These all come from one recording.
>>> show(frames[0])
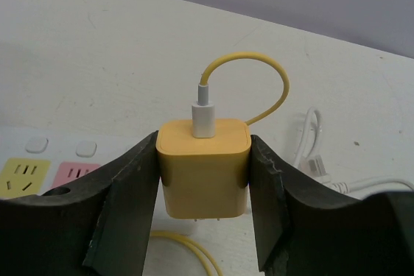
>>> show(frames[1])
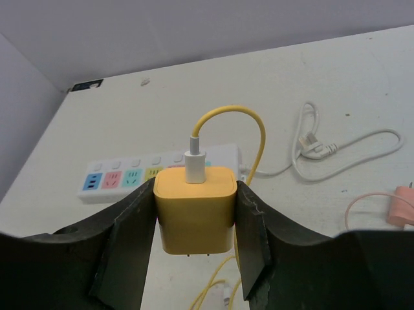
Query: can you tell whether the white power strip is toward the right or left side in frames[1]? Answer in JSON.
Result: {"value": "left"}
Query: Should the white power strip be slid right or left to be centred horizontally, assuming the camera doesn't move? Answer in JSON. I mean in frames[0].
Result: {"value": "right"}
